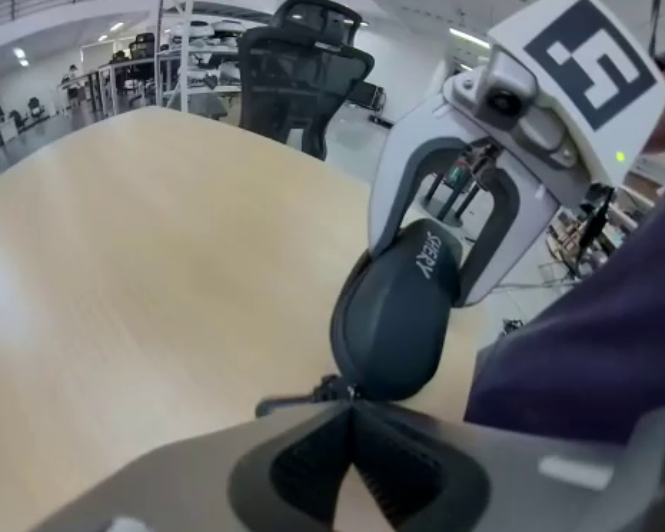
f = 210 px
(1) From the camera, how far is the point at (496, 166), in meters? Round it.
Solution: 0.10
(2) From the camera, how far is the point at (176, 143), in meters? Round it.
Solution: 0.30
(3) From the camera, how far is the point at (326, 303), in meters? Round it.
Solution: 0.16
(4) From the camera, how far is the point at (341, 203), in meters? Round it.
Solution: 0.26
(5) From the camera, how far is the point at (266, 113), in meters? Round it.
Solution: 0.73
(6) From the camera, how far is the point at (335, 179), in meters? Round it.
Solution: 0.30
